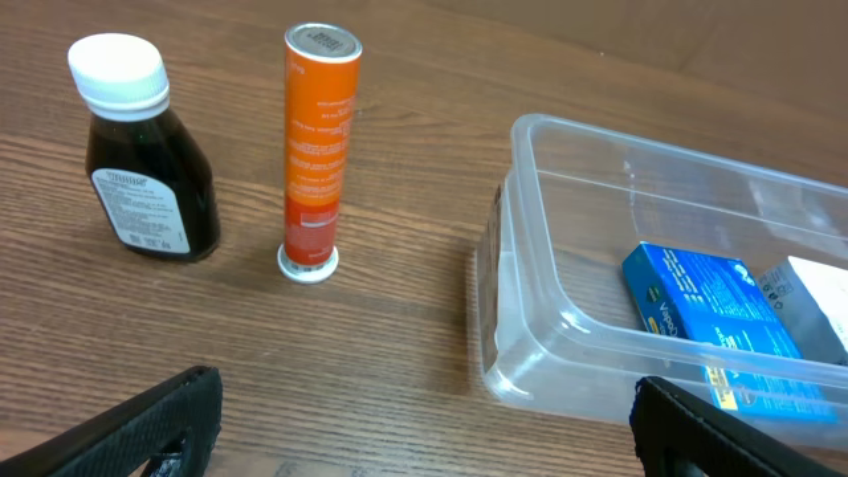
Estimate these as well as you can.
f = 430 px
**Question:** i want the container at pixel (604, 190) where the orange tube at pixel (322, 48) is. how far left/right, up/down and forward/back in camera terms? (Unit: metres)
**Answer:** Left 0.143 m, then up 0.037 m, then back 0.107 m.

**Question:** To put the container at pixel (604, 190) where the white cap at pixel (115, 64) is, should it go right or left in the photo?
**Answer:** Left.

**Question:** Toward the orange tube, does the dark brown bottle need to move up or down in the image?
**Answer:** Up.

